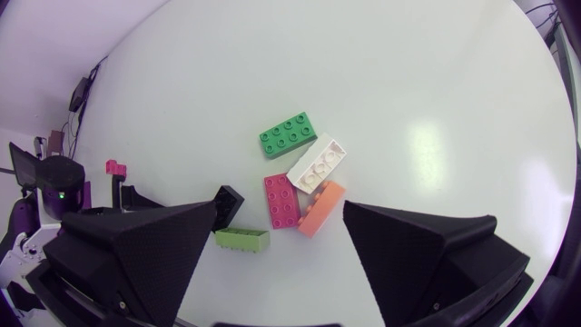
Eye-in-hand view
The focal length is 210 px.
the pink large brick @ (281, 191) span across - 0.04 m
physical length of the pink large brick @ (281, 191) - 0.06 m
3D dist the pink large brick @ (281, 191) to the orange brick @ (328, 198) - 0.06 m
